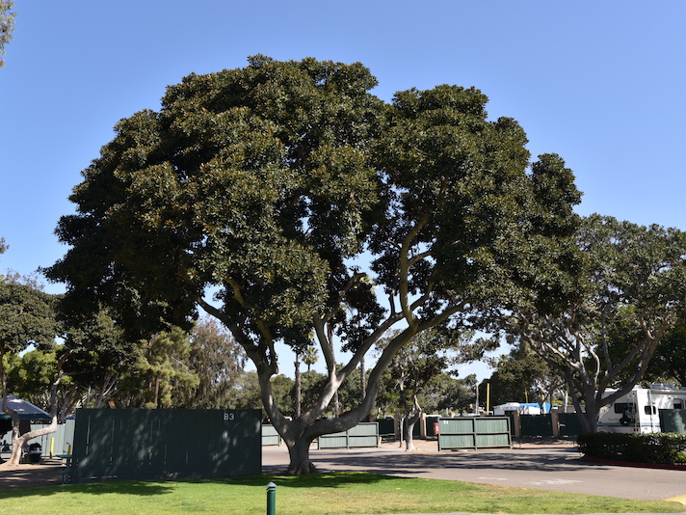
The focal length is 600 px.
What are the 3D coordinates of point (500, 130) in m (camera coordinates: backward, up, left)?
(-19.01, 3.99, -4.96)

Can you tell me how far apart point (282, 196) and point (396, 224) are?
5081mm

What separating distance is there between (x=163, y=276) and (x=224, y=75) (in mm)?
6315

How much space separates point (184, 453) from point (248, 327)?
4689mm

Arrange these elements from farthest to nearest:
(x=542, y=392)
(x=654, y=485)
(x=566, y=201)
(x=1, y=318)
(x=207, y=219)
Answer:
(x=542, y=392) → (x=1, y=318) → (x=566, y=201) → (x=654, y=485) → (x=207, y=219)

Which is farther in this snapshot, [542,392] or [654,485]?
[542,392]

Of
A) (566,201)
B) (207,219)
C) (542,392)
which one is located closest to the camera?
(207,219)

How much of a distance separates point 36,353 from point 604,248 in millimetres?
38082

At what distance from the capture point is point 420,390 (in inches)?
1500

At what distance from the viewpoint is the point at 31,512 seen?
38.1 feet

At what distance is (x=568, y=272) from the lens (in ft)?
58.1

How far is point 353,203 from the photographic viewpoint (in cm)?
1548

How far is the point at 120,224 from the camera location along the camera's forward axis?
15.4 meters

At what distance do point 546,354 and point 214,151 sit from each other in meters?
20.5

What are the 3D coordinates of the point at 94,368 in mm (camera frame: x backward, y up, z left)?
(-31117, -5765, 12864)

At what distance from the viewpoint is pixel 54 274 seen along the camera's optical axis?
17962 millimetres

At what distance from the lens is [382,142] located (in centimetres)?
1665

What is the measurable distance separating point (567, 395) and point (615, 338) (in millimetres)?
37740

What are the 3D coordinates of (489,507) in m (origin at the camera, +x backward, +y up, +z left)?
(-12.02, -4.98, -2.92)

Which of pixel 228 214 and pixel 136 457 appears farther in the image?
pixel 136 457

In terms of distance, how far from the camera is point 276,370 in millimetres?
18687

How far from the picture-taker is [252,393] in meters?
71.2

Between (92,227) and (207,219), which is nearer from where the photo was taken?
(207,219)
